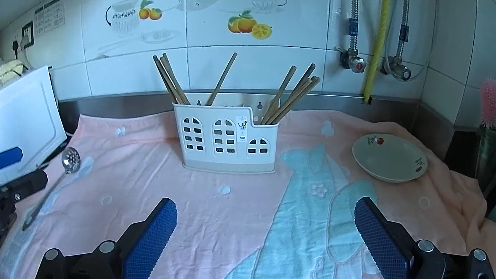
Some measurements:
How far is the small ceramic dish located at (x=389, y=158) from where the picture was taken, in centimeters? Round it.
Around 47 cm.

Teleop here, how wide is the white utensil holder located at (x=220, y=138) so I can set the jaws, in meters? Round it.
I'd estimate 0.19 m.

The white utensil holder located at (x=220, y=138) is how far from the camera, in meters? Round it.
It's 0.41 m away.

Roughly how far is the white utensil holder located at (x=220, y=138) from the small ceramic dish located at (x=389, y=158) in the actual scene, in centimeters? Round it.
Best guess: 38 cm.

